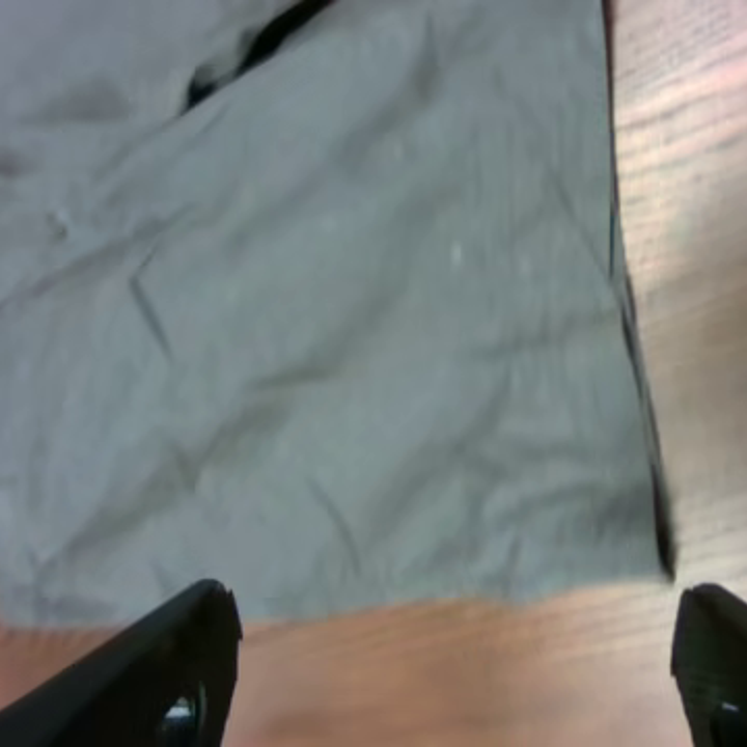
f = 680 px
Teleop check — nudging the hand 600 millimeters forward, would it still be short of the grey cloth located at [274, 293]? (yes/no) No.
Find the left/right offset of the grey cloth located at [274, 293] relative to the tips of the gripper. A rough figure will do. Best guess: 4 inches left.
